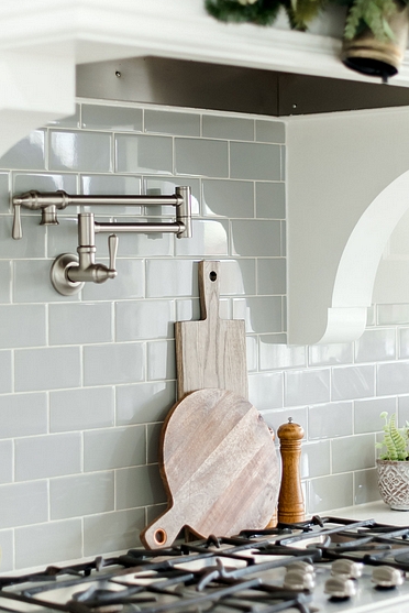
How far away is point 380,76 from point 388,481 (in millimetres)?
1187

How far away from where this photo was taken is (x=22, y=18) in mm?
1604

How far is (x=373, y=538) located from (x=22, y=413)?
687 millimetres

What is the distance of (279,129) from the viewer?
2699 millimetres

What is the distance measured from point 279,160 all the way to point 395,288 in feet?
1.25

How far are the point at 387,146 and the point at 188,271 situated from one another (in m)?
0.47

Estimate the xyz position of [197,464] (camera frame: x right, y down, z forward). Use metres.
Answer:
(-0.01, 0.31, 2.44)

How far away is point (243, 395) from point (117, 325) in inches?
13.3

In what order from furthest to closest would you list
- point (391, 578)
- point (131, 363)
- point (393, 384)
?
1. point (393, 384)
2. point (131, 363)
3. point (391, 578)

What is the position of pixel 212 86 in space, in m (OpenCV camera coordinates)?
(0.02, -0.43, 2.46)

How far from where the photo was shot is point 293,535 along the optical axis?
7.81 feet

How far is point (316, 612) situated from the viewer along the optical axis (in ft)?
6.31

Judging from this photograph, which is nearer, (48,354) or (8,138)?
(8,138)

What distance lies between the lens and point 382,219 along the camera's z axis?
2630 millimetres

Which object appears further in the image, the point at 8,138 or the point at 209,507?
the point at 209,507

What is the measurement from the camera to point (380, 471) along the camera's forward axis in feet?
9.20

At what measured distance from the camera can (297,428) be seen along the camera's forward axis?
263cm

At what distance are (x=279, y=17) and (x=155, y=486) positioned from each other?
41.0 inches

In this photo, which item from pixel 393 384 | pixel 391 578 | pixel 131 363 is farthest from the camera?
pixel 393 384

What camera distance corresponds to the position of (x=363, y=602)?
2.00m

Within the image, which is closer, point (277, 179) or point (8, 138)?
point (8, 138)

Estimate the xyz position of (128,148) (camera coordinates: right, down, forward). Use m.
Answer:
(-0.15, -0.30, 2.40)

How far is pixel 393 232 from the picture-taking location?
279 centimetres
